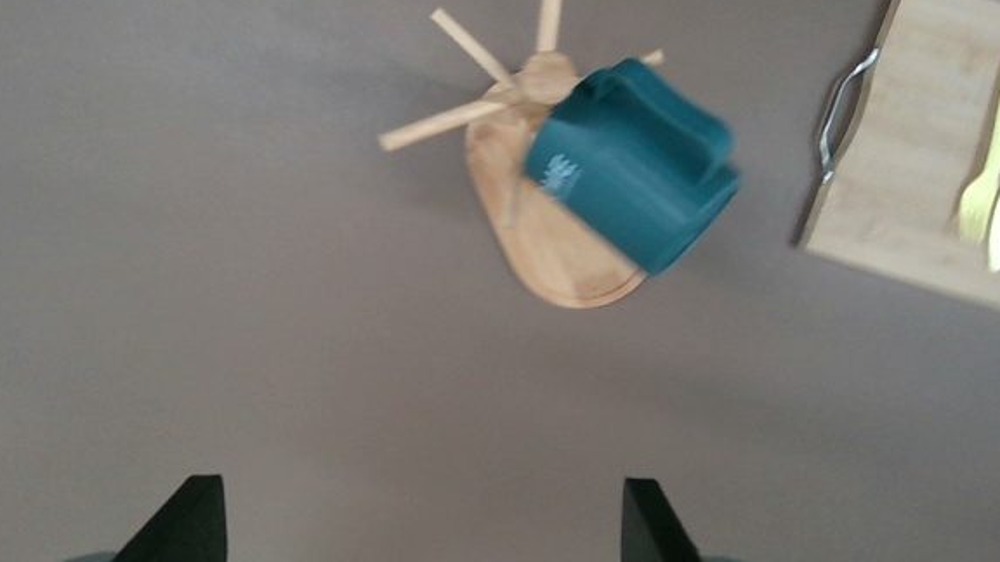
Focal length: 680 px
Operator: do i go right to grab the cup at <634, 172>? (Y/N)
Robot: Y
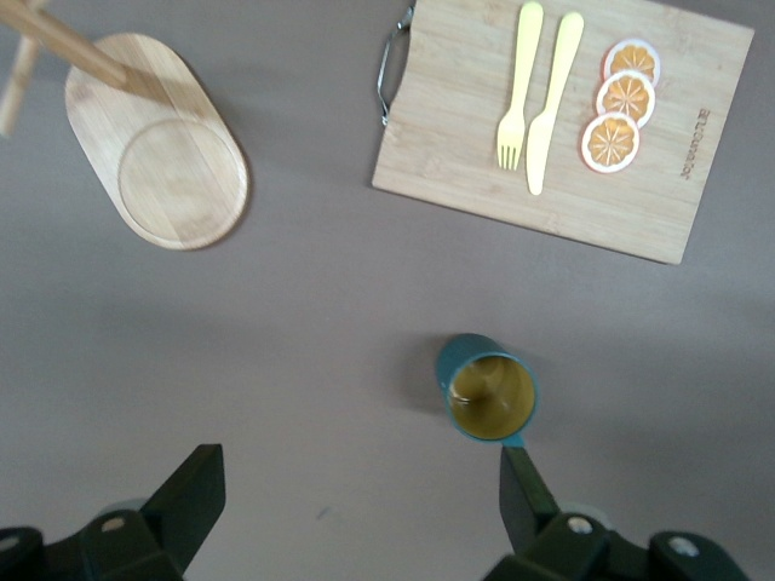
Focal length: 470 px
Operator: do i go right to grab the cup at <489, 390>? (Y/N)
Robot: Y
